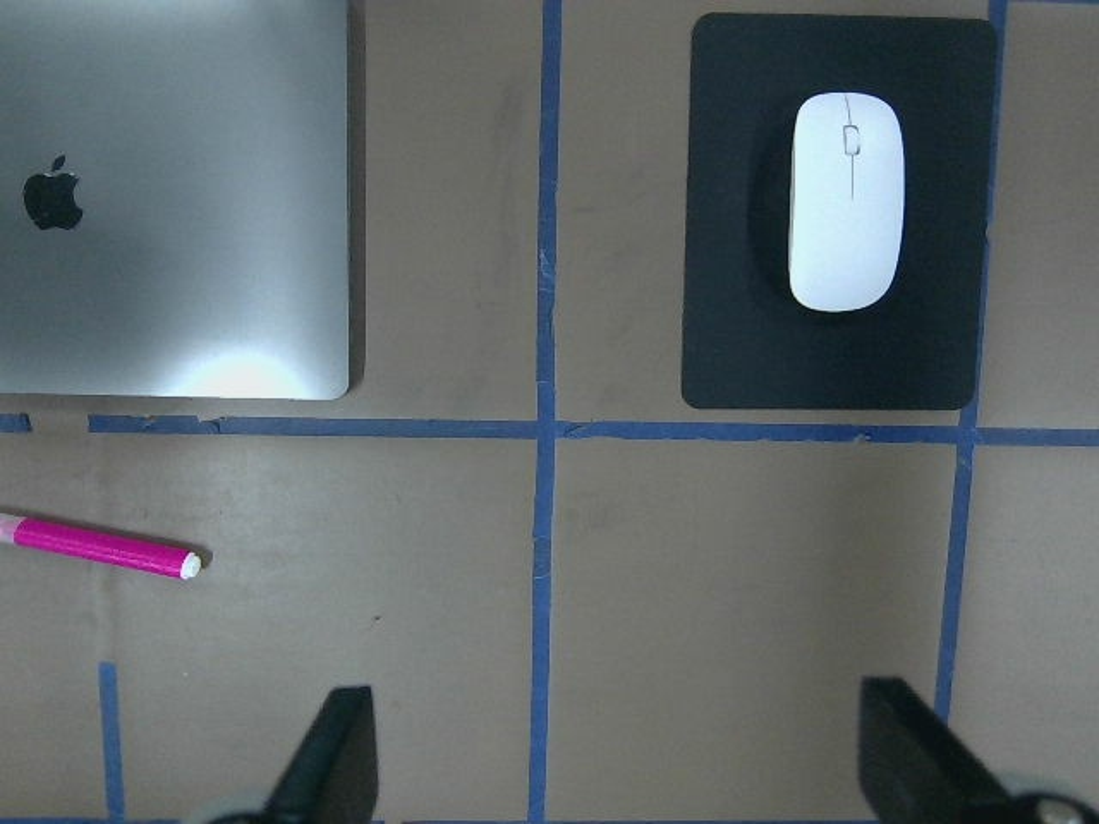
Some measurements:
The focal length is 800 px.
- Can you tell me if the pink pen near x=31, y=533 is right or left of the white mouse near x=849, y=146 in this shot?
- left
- Which horizontal direction does the white mouse near x=849, y=146 take toward the silver notebook near x=174, y=129 in this image, right or left?
- left
- I'm curious, is the white mouse near x=849, y=146 narrower than 90 mm?
- yes
- Determine whether the pink pen near x=31, y=533 is down or up from the silver notebook near x=174, y=129 in the image.
- down
